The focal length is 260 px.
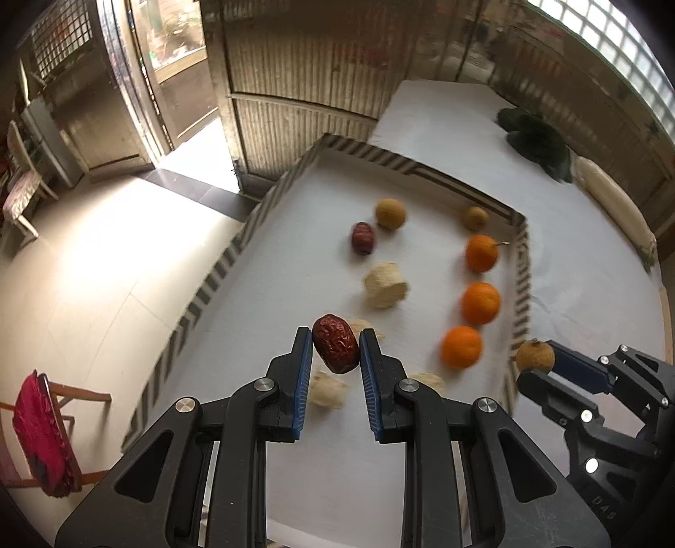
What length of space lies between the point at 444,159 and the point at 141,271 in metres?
1.332

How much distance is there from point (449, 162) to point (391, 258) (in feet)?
0.581

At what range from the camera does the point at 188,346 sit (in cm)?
15.5

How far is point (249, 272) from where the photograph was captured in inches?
7.77

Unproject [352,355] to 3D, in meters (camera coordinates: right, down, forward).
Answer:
(0.008, 0.036, 0.113)

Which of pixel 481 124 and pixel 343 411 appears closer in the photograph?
pixel 343 411

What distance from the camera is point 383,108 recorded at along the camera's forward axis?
62.1cm

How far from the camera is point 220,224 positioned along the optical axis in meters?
1.175

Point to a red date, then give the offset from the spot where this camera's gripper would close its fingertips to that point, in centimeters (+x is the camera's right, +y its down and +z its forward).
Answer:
(336, 349), offset (0.1, -0.2, -1.8)

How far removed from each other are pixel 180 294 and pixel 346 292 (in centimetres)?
106.3

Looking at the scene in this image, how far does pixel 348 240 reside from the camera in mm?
216

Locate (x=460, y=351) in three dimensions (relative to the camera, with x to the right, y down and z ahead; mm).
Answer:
(85, 51, 157)

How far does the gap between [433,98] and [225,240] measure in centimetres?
104.7

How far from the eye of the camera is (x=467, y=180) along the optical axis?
0.271m

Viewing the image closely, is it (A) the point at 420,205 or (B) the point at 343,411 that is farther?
(A) the point at 420,205

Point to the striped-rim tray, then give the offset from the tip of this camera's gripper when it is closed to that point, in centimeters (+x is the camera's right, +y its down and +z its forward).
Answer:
[219,269], offset (-7.8, -3.9, 3.5)

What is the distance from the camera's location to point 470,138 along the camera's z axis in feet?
1.048

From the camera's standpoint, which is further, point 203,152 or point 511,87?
point 203,152

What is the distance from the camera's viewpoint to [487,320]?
0.173 meters
